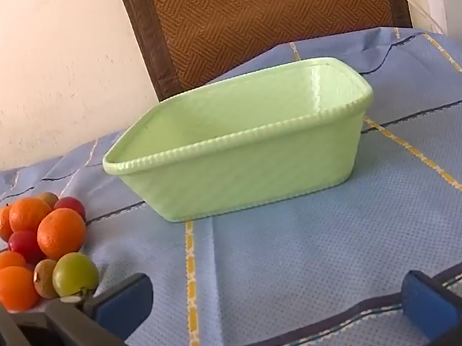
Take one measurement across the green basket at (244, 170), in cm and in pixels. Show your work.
Physical size: about 15.2 cm
Edge pixels: (114, 176), (366, 110)
Apparent size = sqrt((366 - 114)^2 + (176 - 110)^2) = 260 px
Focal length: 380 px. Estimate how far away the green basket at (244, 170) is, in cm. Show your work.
Distance = focal length * physical size / apparent size = 380 * 15.2 / 260 = 22.2 cm
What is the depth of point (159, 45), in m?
0.461
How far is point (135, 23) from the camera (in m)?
0.439
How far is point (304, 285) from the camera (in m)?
0.168
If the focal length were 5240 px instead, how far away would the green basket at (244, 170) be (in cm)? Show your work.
Distance = focal length * physical size / apparent size = 5240 * 15.2 / 260 = 306.3 cm
